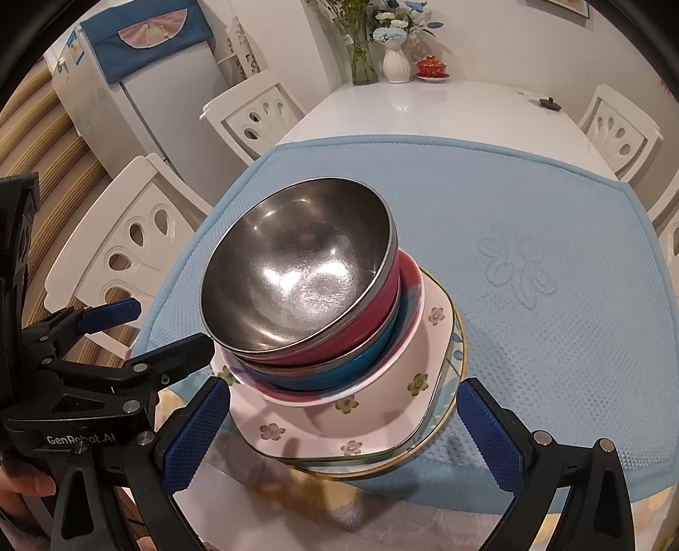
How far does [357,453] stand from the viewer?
12.6 cm

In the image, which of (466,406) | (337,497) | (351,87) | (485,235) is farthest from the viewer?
(351,87)

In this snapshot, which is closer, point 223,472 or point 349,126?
point 223,472

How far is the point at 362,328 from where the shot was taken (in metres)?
0.11

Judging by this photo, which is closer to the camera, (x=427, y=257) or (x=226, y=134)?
(x=427, y=257)

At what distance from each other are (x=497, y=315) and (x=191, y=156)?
1062mm

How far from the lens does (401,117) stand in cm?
49.0

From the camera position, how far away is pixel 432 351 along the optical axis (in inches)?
6.19

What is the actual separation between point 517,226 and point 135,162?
0.59 metres

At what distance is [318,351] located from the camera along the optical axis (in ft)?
0.34

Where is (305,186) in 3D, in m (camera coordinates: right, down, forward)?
(-0.019, -0.050, 0.145)

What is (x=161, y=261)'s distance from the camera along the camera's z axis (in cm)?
40.2

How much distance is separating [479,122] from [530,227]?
33.0cm

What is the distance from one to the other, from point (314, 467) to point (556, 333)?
8.75 inches

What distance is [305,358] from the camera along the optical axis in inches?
4.15

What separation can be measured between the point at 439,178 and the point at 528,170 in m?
0.15

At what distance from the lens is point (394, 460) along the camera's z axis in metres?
0.13

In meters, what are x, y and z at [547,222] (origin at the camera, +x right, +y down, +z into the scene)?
(0.246, -0.067, 0.244)

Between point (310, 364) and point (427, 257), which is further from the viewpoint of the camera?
point (427, 257)

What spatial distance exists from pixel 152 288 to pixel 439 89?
84.9cm

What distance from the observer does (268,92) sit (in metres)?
0.61

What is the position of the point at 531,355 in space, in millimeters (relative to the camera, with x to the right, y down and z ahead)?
(158, 63, 172)

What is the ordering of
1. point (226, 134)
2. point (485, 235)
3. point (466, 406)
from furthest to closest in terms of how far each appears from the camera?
point (226, 134)
point (485, 235)
point (466, 406)
